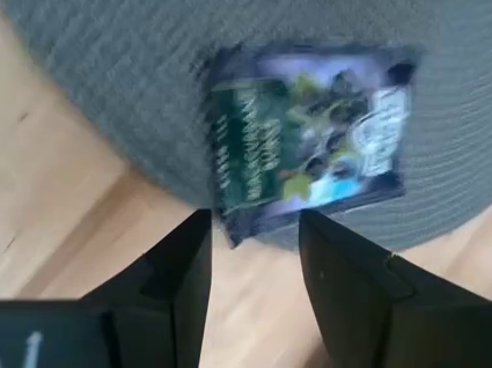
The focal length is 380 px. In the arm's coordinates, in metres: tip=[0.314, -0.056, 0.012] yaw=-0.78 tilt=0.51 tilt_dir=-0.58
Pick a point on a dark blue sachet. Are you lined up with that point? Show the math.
Dark blue sachet: pixel (307, 140)
Spot straight below the gripper: (232, 211)
Error right in the image ≈ 0.025 m
Error up in the image ≈ 0.022 m
Image right, in the arm's axes = (cos(yaw), sin(yaw)) = (cos(-0.78), sin(-0.78)) = (0.711, -0.703)
Image up, in the arm's axes = (-sin(yaw), cos(yaw)) = (0.703, 0.711)
Move = error right × image right + error up × image up = 0.025 × (0.711, -0.703) + 0.022 × (0.703, 0.711) = (0.033, -0.002) m
Target = tip + move = (0.314, -0.056) + (0.033, -0.002) = (0.347, -0.058) m
Distance to move = √(0.033² + (-0.002)²) = 0.033 m
Lined up (within 0.02 m)? 0.033 ≥ 0.02, so no
